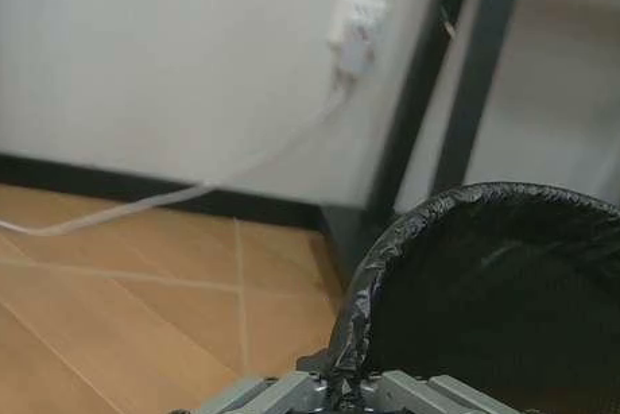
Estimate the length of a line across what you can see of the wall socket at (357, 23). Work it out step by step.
True span ≈ 8.0 cm
Endpoints: (333, 16), (379, 30)
Span in the image = sqrt((379 - 333)^2 + (30 - 16)^2) = 48 px
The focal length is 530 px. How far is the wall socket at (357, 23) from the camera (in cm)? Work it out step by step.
Distance from the camera = focal length * true span / span in the image = 530 * 8.0 / 48 = 88.3 cm
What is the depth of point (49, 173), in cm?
91.6
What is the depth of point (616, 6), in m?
0.929
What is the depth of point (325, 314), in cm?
82.0
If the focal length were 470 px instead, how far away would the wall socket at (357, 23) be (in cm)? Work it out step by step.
Distance from the camera = focal length * true span / span in the image = 470 * 8.0 / 48 = 78.3 cm
